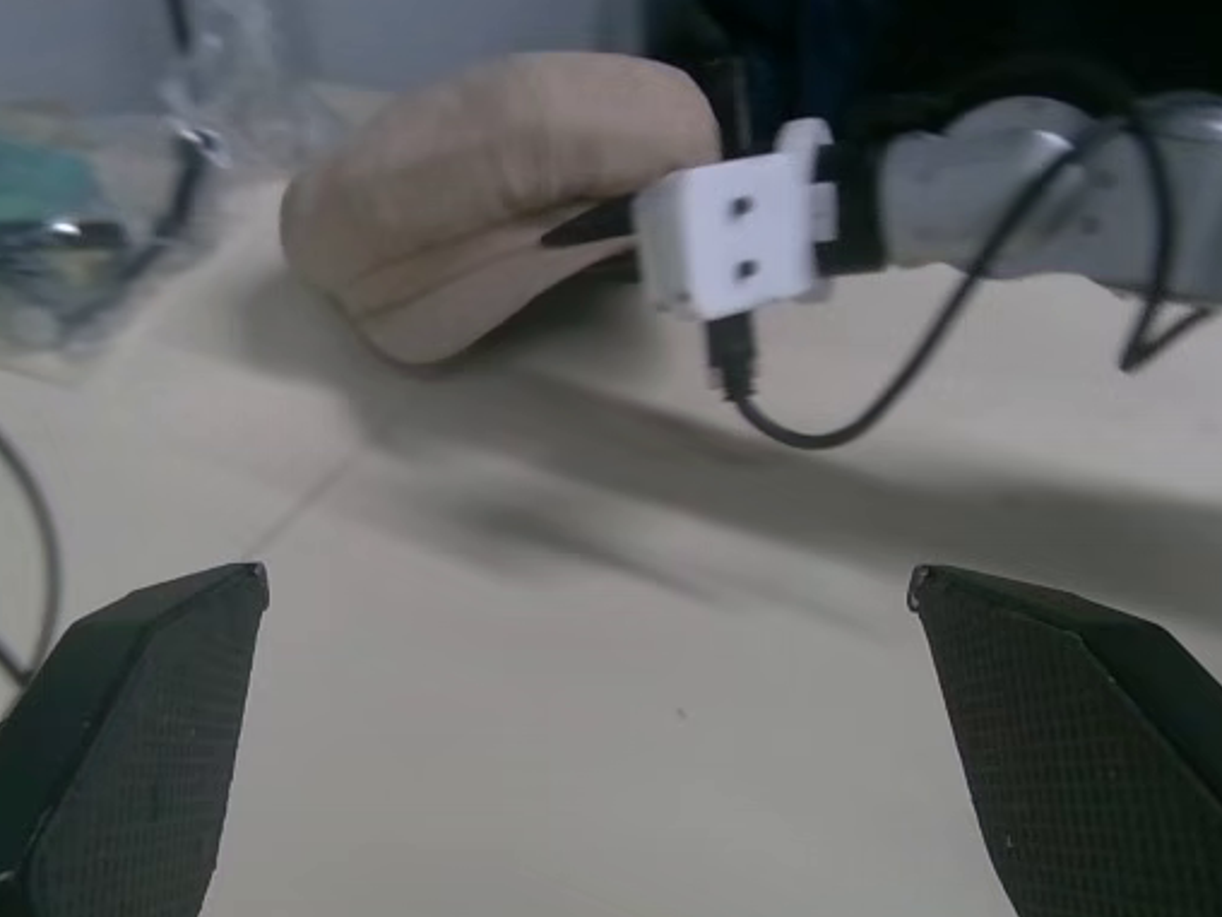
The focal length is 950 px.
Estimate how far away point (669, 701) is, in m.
0.322
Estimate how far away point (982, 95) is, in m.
0.322
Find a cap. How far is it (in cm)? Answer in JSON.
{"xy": [503, 176], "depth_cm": 40.9}
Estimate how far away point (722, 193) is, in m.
0.299
